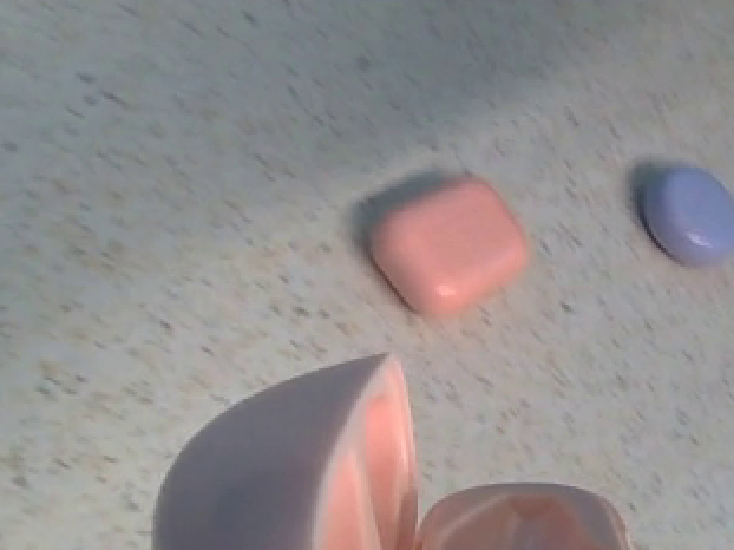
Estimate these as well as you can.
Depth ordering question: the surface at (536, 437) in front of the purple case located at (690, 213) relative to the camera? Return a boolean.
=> True
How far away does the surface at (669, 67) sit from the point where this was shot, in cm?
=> Roughly 47.2 centimetres.
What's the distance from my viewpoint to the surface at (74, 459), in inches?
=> Roughly 10.5 inches.
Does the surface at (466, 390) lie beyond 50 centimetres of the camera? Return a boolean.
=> False
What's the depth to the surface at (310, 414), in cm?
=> Roughly 7.3 centimetres.
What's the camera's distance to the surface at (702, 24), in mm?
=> Roughly 506 millimetres.
